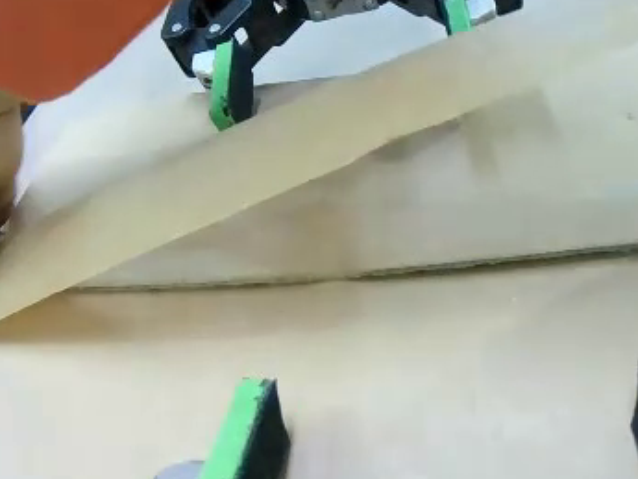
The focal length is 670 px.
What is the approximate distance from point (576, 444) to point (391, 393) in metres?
0.045

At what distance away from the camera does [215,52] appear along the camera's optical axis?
25.8cm

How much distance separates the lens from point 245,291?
7.92 inches

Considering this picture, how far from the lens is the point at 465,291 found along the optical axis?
0.179 metres

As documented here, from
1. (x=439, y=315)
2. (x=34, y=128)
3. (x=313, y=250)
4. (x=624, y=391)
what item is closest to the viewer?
(x=624, y=391)

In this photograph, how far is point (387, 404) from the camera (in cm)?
15.3

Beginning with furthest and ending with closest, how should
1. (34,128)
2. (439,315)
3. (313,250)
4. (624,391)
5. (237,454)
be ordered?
1. (34,128)
2. (313,250)
3. (439,315)
4. (624,391)
5. (237,454)

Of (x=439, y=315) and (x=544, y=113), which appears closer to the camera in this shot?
(x=439, y=315)

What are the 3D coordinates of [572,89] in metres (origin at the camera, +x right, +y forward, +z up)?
(0.099, 0.247, 0.059)

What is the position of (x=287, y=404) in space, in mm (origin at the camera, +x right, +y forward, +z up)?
(-8, 157, -39)

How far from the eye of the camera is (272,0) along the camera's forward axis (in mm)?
265

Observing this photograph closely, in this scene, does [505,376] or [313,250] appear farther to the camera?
[313,250]

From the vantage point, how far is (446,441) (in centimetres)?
14.1

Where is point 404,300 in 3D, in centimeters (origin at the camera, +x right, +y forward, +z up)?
(2.3, 18.1, -1.7)

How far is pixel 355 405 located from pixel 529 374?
0.041 metres

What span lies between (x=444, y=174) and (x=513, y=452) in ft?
0.362

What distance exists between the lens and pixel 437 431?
0.144 m

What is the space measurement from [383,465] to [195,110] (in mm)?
192

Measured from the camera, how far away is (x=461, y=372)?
0.509 ft

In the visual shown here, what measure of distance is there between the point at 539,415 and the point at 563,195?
8.6cm

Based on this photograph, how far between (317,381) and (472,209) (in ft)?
0.261

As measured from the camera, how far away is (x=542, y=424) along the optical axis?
5.47 inches

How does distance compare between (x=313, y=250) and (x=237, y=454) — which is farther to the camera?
(x=313, y=250)
